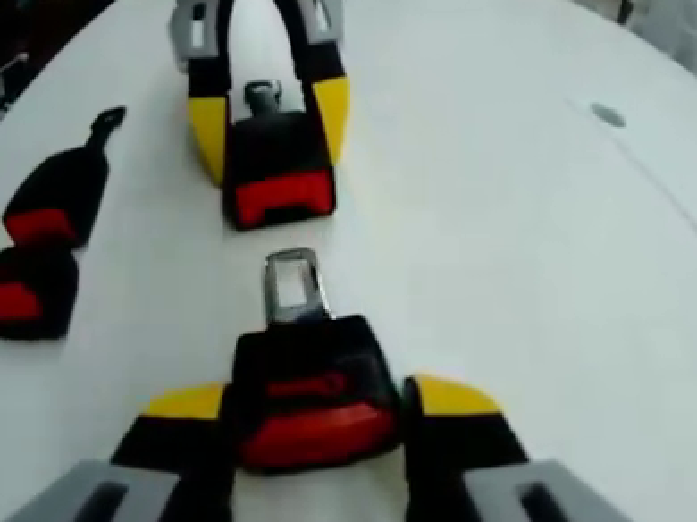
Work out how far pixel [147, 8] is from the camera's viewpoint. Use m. 0.50 metres
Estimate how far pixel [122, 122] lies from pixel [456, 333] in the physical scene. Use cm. 27 centimetres
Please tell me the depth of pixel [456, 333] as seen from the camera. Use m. 0.15 metres
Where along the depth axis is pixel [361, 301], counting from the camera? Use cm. 15 centimetres
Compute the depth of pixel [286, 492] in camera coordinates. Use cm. 11 centimetres
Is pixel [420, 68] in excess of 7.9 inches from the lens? yep
